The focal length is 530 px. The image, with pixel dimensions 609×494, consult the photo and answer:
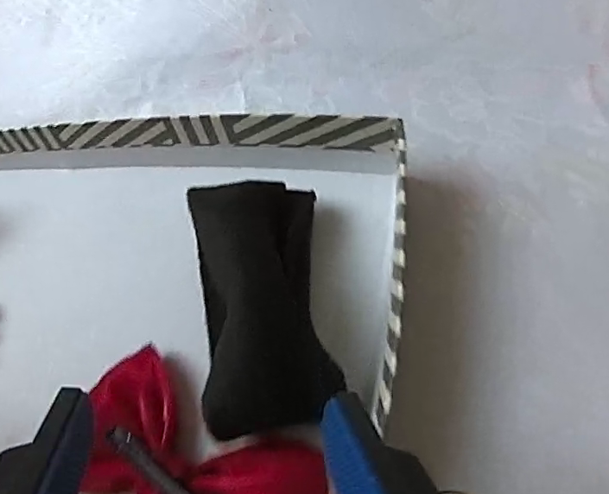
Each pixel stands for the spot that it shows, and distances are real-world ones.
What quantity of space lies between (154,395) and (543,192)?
0.190 meters

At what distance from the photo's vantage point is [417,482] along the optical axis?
0.083 meters

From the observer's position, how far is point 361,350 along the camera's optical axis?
0.663ft

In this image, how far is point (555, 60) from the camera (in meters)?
0.250

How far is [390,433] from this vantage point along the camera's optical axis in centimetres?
18.5

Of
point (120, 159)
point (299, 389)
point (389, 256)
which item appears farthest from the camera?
point (120, 159)

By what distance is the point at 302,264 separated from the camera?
209mm

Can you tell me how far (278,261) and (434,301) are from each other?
6.7 cm

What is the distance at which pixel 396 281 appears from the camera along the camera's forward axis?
0.181 metres

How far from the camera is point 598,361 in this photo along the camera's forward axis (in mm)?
184

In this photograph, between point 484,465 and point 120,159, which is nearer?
point 484,465

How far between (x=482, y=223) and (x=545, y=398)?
0.260 feet

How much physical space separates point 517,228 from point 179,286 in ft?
0.497

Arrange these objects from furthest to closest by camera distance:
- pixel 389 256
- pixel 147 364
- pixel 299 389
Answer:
pixel 389 256, pixel 147 364, pixel 299 389

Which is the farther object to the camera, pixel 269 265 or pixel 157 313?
pixel 157 313

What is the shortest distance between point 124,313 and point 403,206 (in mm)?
130

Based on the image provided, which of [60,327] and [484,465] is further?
[60,327]

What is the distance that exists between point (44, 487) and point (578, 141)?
0.258 metres

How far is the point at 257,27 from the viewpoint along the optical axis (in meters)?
0.277

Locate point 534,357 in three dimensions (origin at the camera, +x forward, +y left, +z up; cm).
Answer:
(19.0, -9.1, -4.1)

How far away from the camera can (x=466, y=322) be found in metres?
0.202

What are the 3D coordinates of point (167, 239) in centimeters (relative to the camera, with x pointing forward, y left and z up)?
(24.4, 6.5, 0.4)

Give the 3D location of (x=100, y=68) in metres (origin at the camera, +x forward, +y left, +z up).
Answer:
(0.295, 0.122, 0.112)
